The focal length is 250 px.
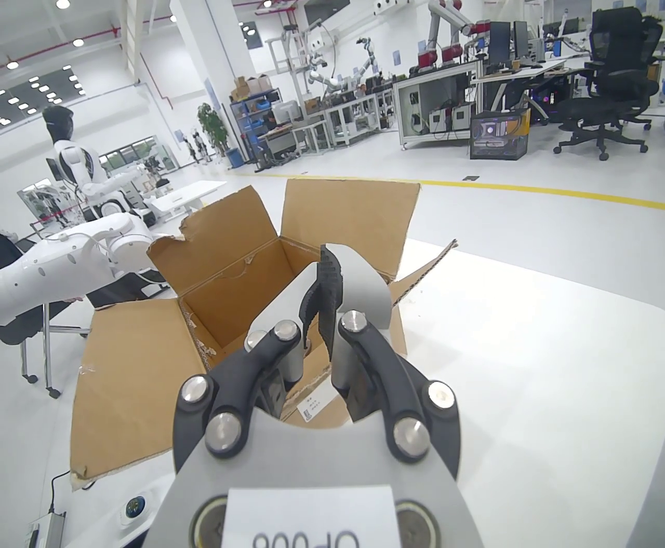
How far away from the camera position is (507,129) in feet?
7.41

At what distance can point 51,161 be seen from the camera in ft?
5.09

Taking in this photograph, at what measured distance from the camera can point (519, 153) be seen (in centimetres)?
230.0

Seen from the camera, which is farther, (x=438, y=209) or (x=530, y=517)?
(x=438, y=209)

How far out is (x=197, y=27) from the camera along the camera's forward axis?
4868 millimetres

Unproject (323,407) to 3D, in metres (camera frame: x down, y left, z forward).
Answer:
(0.172, -0.002, 0.307)

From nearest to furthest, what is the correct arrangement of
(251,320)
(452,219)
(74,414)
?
(74,414), (251,320), (452,219)

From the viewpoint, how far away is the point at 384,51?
5.16m

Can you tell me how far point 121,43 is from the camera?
5.65 meters

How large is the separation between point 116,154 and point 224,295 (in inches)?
302.25

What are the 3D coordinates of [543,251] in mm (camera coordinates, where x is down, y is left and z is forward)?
(-91, -1227, 1300)

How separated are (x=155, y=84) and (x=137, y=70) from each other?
46.6 centimetres

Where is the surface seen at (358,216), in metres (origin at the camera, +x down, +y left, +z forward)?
(-0.074, -0.051, 0.356)

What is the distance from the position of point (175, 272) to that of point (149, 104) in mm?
8044

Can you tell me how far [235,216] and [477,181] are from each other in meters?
2.39

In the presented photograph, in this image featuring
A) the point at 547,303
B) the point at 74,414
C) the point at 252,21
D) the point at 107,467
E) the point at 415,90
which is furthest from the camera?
the point at 252,21

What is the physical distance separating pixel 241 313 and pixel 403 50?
6.65m

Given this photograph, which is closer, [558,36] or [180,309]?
[180,309]

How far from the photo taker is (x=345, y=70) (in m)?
5.71

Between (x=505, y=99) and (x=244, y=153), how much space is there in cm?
540.4

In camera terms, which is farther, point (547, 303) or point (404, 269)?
point (404, 269)

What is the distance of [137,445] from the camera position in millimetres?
197

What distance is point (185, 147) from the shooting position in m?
6.47
